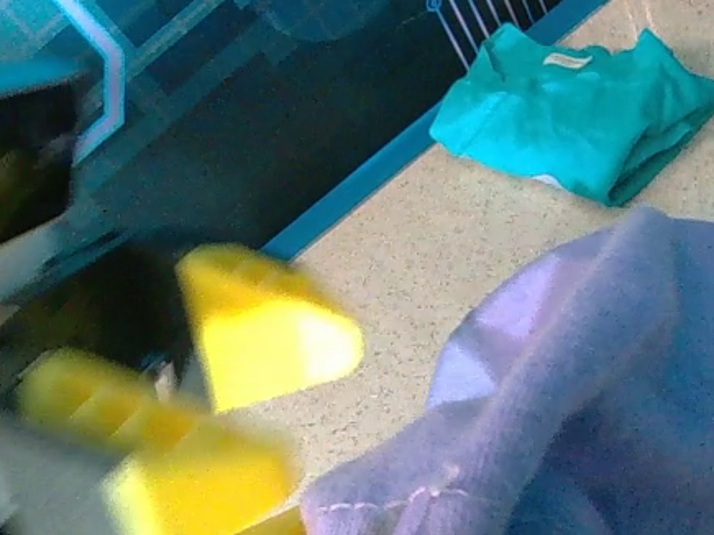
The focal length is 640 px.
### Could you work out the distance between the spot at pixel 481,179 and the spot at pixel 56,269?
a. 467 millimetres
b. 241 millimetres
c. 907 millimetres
a.

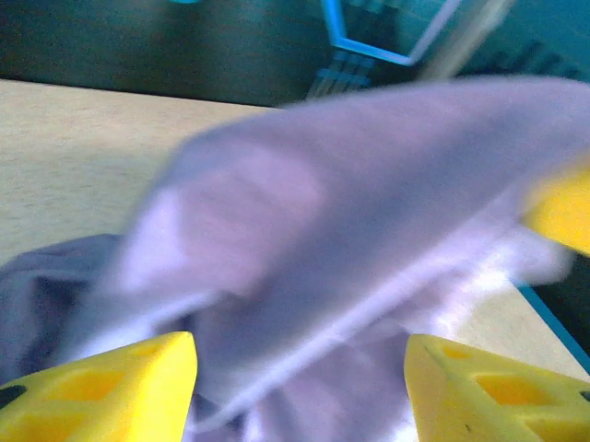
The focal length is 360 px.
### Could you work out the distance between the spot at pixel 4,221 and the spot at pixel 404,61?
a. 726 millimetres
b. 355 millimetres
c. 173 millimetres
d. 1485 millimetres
a.

